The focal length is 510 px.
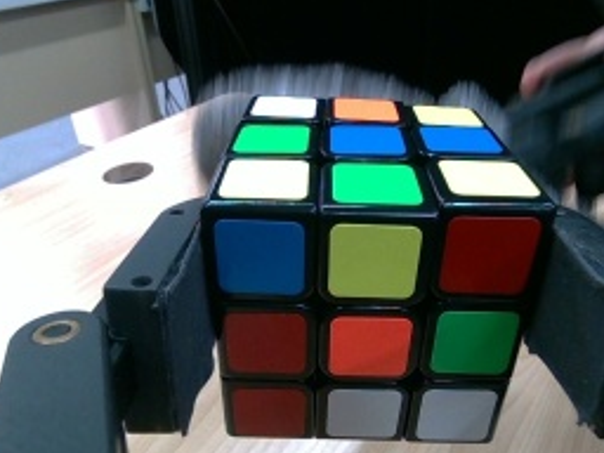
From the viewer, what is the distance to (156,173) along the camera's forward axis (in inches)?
19.72

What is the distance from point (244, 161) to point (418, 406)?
2.46 inches

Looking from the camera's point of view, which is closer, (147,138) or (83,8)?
(147,138)

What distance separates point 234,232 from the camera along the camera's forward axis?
9.0 centimetres

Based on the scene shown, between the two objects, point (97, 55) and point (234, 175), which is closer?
point (234, 175)

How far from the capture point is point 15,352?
67 mm

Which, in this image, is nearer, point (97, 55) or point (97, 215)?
point (97, 215)

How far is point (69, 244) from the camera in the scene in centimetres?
39.9

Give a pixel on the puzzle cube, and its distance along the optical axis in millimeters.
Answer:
(369,281), 92 millimeters

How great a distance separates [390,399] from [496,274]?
0.035 metres

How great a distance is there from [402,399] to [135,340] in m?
0.058

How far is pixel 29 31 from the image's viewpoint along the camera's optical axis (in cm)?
154.8

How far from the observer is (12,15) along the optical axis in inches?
59.05

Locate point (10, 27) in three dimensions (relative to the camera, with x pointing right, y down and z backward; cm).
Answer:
(-85.6, -58.7, -150.4)

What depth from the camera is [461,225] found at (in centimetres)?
8.7

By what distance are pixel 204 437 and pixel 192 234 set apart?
18.3 centimetres

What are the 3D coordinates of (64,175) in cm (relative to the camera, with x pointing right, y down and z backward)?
(-23.5, -5.0, -51.0)

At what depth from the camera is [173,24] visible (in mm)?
1596
